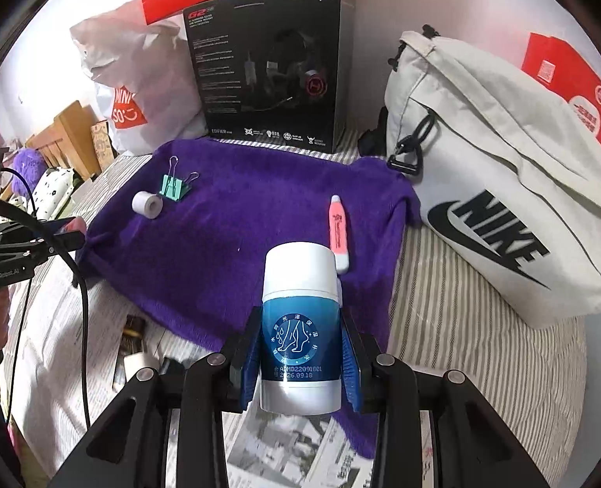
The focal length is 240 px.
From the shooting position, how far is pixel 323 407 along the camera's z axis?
0.268 feet

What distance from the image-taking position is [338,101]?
26.3 centimetres

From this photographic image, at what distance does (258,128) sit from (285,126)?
0.04 meters

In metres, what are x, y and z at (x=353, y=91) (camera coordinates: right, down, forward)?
(0.081, -0.236, 0.310)

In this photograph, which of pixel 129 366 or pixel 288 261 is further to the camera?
pixel 129 366

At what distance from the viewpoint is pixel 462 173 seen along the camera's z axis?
15.9 cm

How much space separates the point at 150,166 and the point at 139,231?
10.2cm

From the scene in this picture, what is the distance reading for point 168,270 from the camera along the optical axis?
213 mm

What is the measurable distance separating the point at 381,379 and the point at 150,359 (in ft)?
0.58

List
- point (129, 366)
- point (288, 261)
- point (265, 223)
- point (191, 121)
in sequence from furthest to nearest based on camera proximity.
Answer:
point (191, 121) > point (265, 223) > point (129, 366) > point (288, 261)

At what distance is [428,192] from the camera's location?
0.20 metres

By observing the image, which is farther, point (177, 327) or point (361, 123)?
point (361, 123)

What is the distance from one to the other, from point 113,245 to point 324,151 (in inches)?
12.05

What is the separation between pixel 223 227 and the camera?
0.24 metres

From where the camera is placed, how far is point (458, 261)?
21.5cm

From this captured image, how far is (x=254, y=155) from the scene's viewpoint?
0.27 metres

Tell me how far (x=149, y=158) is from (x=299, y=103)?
28.3cm

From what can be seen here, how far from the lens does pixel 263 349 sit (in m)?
0.10

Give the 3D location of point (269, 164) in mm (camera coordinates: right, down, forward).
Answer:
(-36, -94, 269)

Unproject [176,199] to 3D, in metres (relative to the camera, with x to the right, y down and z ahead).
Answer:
(-0.153, -0.056, 0.264)

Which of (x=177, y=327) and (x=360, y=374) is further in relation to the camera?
(x=177, y=327)

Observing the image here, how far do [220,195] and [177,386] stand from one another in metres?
0.24

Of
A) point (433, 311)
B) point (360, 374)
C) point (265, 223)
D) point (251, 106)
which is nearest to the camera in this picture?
point (360, 374)
